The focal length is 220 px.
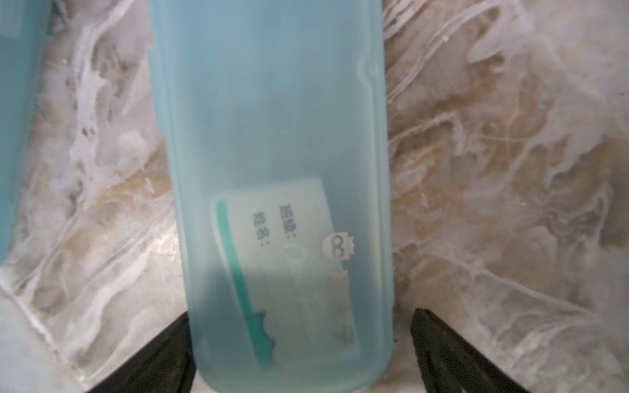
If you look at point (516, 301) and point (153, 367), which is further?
point (516, 301)

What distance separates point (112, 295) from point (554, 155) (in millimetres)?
196

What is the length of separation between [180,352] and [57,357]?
0.240ft

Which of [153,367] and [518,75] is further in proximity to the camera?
[518,75]

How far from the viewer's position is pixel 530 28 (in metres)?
0.091

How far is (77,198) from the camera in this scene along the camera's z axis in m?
0.090

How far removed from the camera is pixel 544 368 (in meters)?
0.104

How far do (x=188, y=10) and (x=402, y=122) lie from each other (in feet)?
0.305

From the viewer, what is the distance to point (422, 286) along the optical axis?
9.9 cm

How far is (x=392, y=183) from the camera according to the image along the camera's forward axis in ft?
0.310

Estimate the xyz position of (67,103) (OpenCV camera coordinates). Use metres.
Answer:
(-0.100, -0.035, 0.087)

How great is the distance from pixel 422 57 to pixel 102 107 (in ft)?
0.427

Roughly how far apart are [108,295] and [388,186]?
0.128 m

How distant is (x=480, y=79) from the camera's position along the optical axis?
3.62 inches

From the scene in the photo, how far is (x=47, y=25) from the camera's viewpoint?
8.4 cm

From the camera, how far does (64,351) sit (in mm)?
96

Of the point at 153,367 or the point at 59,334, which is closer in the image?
the point at 153,367

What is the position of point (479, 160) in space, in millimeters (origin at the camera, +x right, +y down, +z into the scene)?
(69, -14, 95)

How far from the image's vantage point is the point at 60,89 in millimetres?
86

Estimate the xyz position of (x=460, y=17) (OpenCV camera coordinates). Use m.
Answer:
(0.058, -0.066, 0.089)
